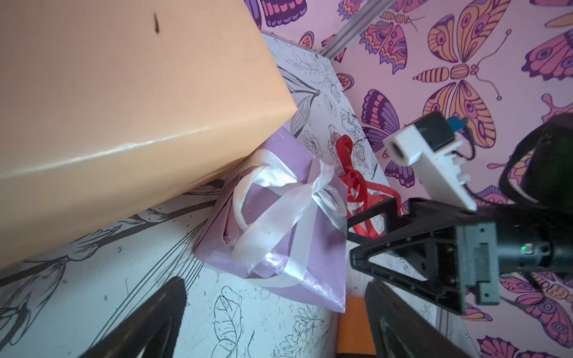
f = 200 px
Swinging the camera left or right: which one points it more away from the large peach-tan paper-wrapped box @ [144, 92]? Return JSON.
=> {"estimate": "right"}
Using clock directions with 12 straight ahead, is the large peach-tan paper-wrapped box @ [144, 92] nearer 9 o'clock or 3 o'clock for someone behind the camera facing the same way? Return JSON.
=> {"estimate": "9 o'clock"}
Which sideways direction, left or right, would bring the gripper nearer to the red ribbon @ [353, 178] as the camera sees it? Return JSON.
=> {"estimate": "right"}
